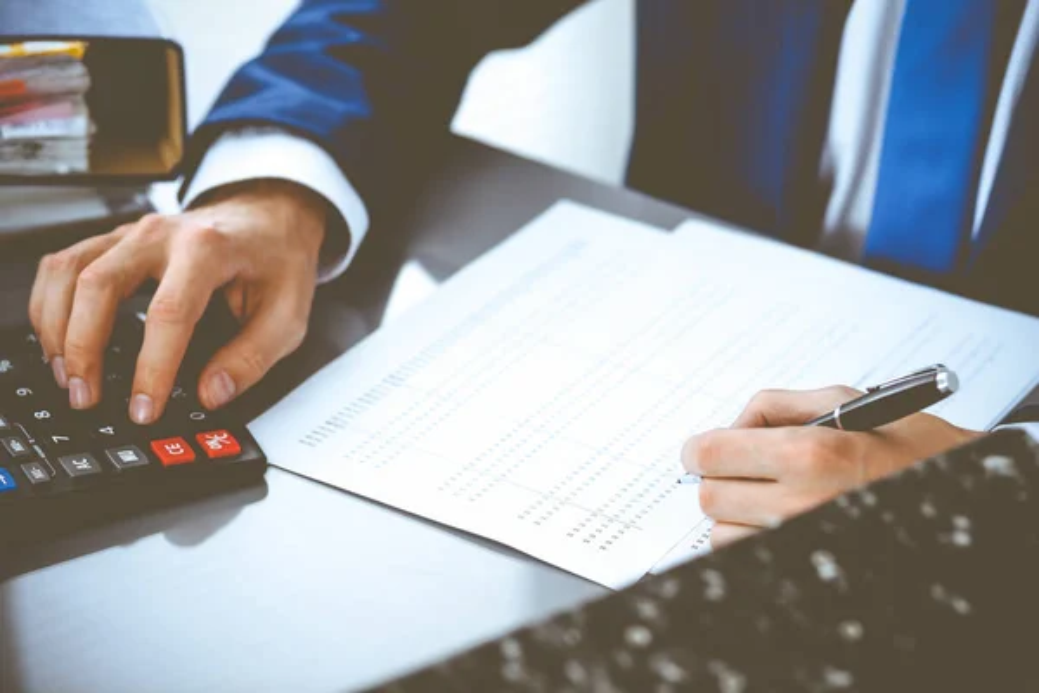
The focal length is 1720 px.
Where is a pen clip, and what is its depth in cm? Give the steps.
Pixel: (909, 376)
Edges: (866, 390), (944, 366)
Apparent size = sqrt((944 - 866)^2 + (390 - 366)^2) = 82 px
True size ≈ 3.5 cm
Distance from the camera = focal length * true size / apparent size = 1720 * 3.5 / 82 = 73.4 cm
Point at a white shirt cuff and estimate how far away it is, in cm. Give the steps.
Pixel: (284, 167)
Edges: (213, 142), (367, 222)
Apparent size = sqrt((367 - 213)^2 + (222 - 142)^2) = 174 px
True size ≈ 9.6 cm
Distance from the camera = focal length * true size / apparent size = 1720 * 9.6 / 174 = 94.9 cm
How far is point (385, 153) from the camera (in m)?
1.02
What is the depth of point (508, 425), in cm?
80.6
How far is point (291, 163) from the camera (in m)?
0.95
